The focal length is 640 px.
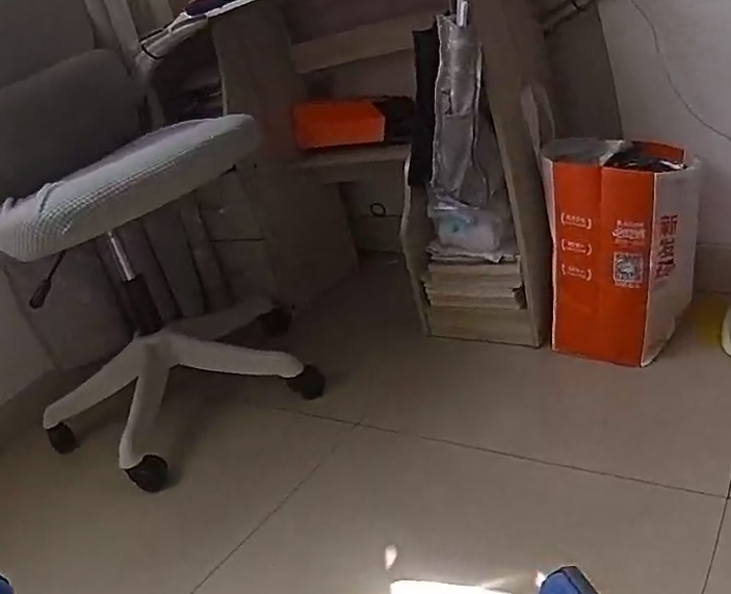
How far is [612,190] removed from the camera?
0.87 metres

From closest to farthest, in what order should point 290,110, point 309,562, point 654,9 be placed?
point 309,562 < point 654,9 < point 290,110

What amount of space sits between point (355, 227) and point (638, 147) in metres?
0.79

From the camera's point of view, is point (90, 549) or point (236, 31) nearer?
point (90, 549)

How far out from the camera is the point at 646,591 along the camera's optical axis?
593 mm

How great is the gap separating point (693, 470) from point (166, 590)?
2.326ft

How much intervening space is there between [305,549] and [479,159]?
0.62m

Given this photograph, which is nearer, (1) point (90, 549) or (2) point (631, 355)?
(1) point (90, 549)

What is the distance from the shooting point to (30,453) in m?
1.16

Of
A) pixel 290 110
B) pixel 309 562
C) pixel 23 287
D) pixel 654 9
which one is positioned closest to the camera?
pixel 309 562

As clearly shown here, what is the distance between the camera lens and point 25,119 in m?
1.02

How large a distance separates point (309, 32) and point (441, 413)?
2.989 ft

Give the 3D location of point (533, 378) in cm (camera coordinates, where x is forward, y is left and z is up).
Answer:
(100.5, -27.2, -12.3)

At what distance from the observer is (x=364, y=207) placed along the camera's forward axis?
1.60 metres

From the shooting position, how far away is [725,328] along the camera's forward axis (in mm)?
971

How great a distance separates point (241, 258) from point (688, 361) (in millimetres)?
939

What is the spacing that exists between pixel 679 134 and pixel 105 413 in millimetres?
1232

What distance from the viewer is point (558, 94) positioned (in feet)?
3.70

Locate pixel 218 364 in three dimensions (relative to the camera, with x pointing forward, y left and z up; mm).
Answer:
(1116, 259, -118)

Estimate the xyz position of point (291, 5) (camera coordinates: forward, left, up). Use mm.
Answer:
(1371, 148, 676)

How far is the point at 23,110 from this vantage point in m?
1.02

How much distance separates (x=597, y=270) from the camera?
93.7 centimetres

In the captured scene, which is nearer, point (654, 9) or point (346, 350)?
point (654, 9)
